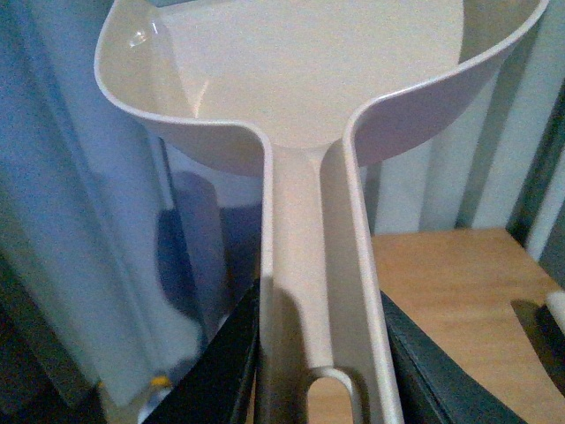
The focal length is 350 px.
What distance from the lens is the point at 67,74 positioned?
0.471 metres

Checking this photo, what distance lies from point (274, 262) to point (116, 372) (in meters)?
0.889

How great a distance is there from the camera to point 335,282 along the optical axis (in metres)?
0.093

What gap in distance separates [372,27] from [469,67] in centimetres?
11.5

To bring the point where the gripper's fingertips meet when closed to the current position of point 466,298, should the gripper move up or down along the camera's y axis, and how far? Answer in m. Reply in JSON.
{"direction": "down", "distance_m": 0.106}

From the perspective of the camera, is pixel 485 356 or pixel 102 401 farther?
pixel 102 401

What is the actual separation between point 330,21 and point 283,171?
138 mm

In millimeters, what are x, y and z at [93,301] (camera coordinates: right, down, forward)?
(-381, 171, 707)

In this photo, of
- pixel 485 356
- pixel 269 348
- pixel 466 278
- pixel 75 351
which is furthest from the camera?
pixel 75 351

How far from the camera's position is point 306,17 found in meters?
0.210

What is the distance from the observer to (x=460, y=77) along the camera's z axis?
0.337 ft

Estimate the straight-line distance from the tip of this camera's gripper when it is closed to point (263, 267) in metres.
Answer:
0.024

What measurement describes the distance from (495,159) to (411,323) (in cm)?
64.9

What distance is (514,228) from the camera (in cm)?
69.4

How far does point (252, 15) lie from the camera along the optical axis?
8.64 inches

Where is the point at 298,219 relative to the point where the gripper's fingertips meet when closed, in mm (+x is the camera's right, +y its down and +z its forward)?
(-4, -21, 7)

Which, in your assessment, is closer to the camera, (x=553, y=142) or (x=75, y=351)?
(x=553, y=142)

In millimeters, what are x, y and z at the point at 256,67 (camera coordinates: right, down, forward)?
(-15, -90, 212)

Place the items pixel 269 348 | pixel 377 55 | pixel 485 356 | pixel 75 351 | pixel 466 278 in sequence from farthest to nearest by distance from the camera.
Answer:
pixel 75 351 → pixel 466 278 → pixel 485 356 → pixel 377 55 → pixel 269 348

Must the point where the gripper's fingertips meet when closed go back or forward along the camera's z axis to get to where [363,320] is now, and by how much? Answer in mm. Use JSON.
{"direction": "back", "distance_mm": 26}

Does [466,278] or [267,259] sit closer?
[267,259]

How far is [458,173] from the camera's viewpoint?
631mm

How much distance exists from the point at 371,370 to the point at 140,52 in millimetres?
218

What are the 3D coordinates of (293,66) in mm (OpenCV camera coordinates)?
(7, -88, 206)

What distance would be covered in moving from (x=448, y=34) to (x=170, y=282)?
64.1 centimetres

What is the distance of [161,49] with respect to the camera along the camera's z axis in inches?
8.78

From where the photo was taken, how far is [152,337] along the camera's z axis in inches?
31.35
